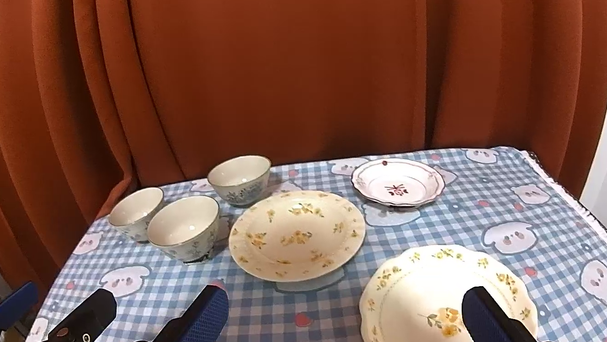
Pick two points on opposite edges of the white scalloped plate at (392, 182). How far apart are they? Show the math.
Physical size ≈ 17.4 cm
Edge pixels: (352, 182), (444, 182)
Size in pixels = 444 - 352 = 92 px
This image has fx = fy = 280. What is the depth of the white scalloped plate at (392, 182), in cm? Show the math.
Distance = focal length × physical size / size in pixels = 280 × 17.4 / 92 = 53.0 cm
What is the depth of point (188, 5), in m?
0.379
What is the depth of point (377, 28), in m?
0.474
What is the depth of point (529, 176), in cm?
58.7
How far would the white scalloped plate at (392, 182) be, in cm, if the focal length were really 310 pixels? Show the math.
Distance = focal length × physical size / size in pixels = 310 × 17.4 / 92 = 58.6 cm
